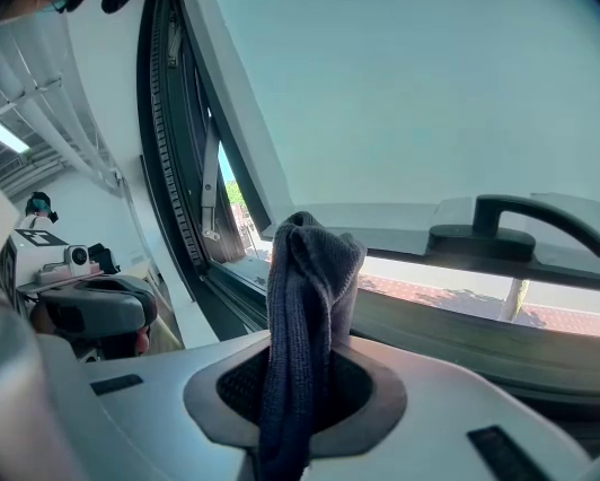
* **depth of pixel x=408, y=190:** 19.0 centimetres
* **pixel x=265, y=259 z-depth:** 37.0 centimetres
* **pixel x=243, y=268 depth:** 33.5 centimetres
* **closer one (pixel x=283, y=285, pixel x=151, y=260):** pixel x=283, y=285
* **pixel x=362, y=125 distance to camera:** 18.9 centimetres
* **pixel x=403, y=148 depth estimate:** 17.2 centimetres
